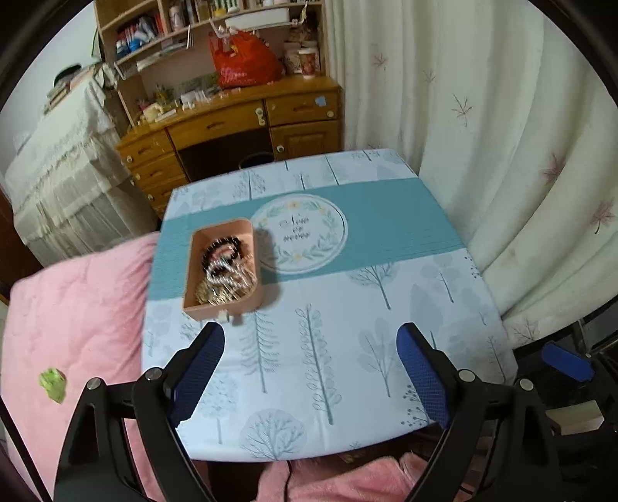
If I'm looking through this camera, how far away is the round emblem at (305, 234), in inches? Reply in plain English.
The depth of the round emblem at (305, 234) is 18.1 inches.
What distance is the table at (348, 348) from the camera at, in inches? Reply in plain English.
From where the picture was taken, the table at (348, 348) is about 13.2 inches away.
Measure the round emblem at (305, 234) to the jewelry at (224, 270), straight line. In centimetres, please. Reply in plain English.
A straight line from the round emblem at (305, 234) to the jewelry at (224, 270) would be 16.8 centimetres long.
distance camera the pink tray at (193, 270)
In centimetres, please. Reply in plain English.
The distance from the camera to the pink tray at (193, 270) is 39.6 centimetres.
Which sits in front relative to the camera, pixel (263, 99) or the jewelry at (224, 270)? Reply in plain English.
Out of pixel (263, 99) and the jewelry at (224, 270), closest to the camera is the jewelry at (224, 270).
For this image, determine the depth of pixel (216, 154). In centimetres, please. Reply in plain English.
The distance between the lens and pixel (216, 154) is 135.8 centimetres.
